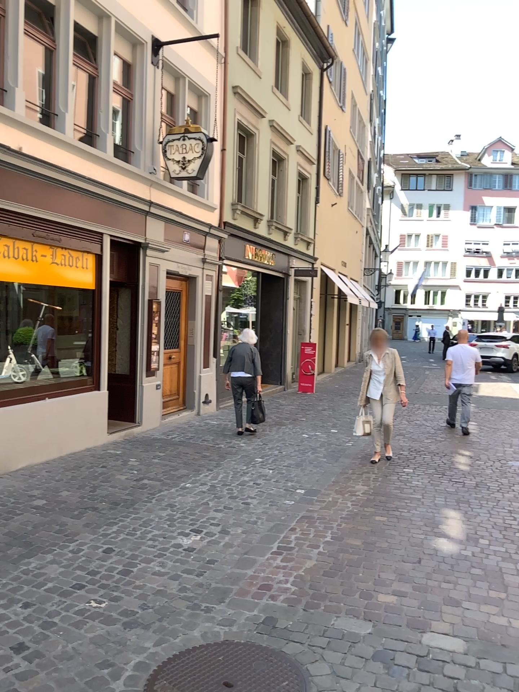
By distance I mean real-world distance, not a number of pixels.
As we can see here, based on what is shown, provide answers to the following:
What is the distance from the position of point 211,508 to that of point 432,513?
1888 mm

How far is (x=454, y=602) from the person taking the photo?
10.9 ft

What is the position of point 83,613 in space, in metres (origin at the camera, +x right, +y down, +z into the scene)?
(-0.95, 1.45, 3.10)

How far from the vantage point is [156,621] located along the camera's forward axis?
3061 mm

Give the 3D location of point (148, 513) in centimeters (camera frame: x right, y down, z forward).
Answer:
(-91, 138, 470)

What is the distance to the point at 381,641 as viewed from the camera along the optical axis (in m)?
2.92

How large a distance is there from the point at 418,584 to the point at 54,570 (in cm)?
227

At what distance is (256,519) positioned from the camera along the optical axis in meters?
4.70

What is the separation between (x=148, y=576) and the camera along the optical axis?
11.8 ft

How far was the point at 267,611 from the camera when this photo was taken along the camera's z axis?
3207mm

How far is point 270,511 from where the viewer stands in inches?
193

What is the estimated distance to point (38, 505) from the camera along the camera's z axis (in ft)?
15.5

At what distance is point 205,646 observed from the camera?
9.37 ft

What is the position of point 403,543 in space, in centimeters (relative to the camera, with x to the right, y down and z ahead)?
(104, 146, 423)
